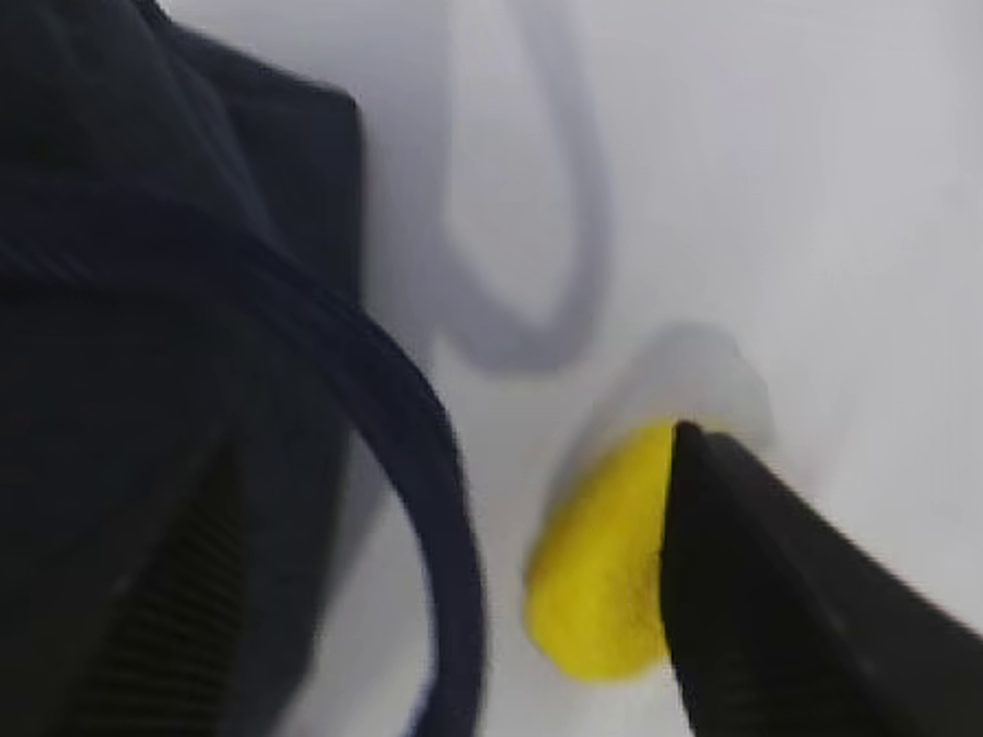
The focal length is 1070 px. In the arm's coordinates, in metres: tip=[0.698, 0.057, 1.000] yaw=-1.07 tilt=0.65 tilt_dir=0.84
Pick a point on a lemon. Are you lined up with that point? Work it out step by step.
Lemon: at (595, 567)
Going straight down, the gripper lands at: (595, 487)
Offset right in the image ≈ 0.000 m
Offset up in the image ≈ -0.019 m
Image right, in the arm's axes = (cos(yaw), sin(yaw)) = (cos(-1.07), sin(-1.07)) = (0.480, -0.877)
Image up, in the arm's axes = (-sin(yaw), cos(yaw)) = (0.877, 0.480)
Move = offset right × image right + offset up × image up = 0.000 × (0.480, -0.877) + (-0.019) × (0.877, 0.480) = (-0.017, -0.009) m
Goal = tip + move = (0.698, 0.057) + (-0.017, -0.009) = (0.681, 0.048) m
Length of the move = √((-0.017)² + (-0.009)²) = 0.019 m
Lined up (within 0.02 m)? 0.019 < 0.02, so yes
